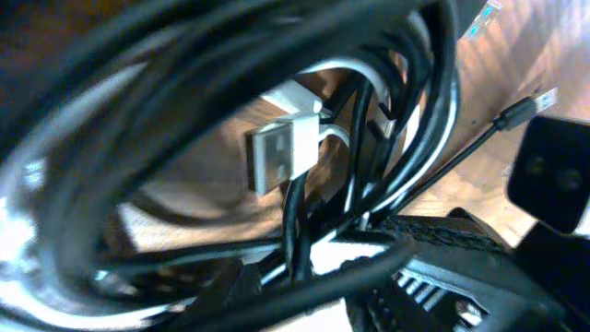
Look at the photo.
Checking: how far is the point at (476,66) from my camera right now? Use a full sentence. From where the picture was taken, the point at (476,66) is about 13.1 centimetres away.
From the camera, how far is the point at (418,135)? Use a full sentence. From the viewpoint of this photo, the point at (418,135) is 9.5 centimetres away.
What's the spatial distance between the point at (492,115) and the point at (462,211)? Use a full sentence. In the real scene, the point at (492,115) and the point at (462,211) are separated by 6.6 centimetres, point to point.
